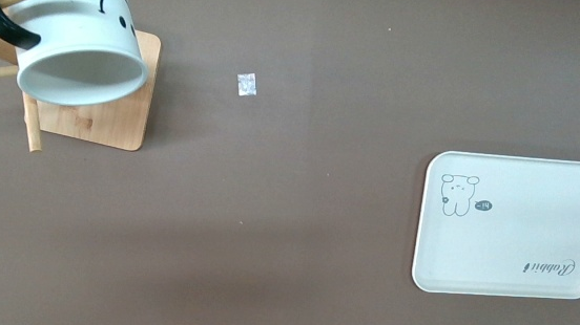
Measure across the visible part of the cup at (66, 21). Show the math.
True span ≈ 9.5 cm
Edge pixels: (4, 39), (128, 4)
Span in the image = √((128 - 4)² + (39 - 4)²) = 129 px
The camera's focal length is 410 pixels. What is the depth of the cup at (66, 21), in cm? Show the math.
Distance = focal length × true span / span in the image = 410 × 9.5 / 129 = 30.2 cm
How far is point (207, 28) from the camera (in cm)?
55.9
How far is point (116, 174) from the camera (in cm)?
58.5
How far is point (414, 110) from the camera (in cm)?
59.5
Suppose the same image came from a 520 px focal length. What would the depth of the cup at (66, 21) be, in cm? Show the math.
Distance = focal length × true span / span in the image = 520 × 9.5 / 129 = 38.3 cm
